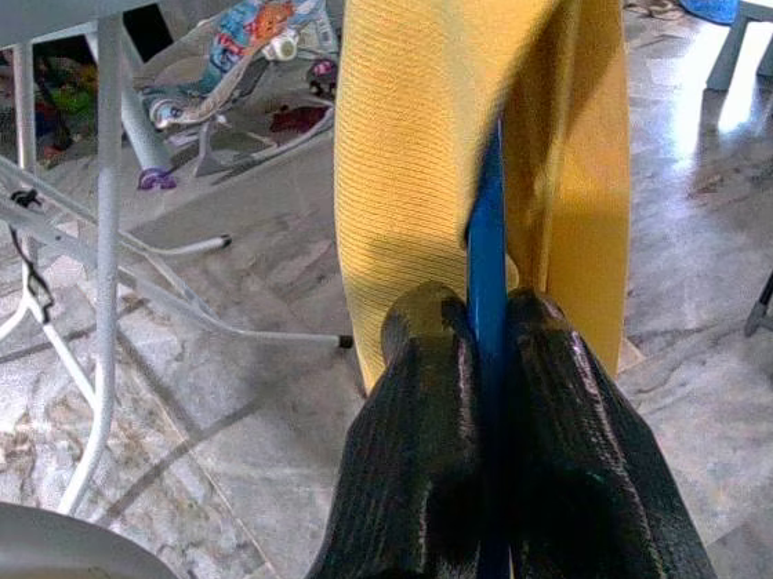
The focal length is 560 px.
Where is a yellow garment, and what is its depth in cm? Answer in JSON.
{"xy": [439, 32], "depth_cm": 8.6}
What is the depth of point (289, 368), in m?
1.016
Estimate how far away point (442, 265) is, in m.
0.103
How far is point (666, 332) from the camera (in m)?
1.034
